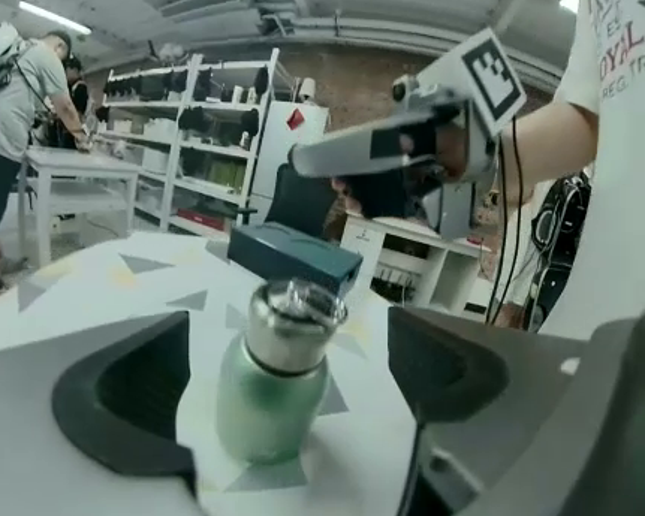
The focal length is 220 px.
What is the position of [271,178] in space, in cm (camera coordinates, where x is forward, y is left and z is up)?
(182.1, 43.8, 68.2)

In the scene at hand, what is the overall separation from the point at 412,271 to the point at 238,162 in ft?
6.62

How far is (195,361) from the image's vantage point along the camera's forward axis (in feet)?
0.71

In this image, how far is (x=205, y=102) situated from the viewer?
5.480 feet

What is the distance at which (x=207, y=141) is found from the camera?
6.274ft

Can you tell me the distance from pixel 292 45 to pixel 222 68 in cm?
104.7

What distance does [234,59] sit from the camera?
206.3 cm

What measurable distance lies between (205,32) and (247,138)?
205.1cm

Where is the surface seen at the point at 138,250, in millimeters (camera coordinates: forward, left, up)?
(359, 356, -3)

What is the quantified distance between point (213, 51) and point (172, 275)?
3.58 metres

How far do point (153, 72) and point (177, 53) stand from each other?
1.316 ft

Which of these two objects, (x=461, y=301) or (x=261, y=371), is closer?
(x=261, y=371)

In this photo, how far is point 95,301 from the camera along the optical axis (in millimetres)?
210

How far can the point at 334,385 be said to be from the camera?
25.3 cm

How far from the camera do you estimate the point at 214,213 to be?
8.169 ft

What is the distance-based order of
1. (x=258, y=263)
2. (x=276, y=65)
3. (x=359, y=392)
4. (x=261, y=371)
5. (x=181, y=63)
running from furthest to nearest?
(x=181, y=63)
(x=276, y=65)
(x=258, y=263)
(x=359, y=392)
(x=261, y=371)

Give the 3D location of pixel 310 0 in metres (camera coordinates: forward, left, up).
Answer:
(1.402, 0.023, 2.670)

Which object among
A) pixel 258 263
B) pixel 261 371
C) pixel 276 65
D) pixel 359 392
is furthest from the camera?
pixel 276 65

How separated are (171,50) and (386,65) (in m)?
2.62

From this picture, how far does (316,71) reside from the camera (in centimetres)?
200.5

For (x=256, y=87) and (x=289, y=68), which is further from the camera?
(x=289, y=68)

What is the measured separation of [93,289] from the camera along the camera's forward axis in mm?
223
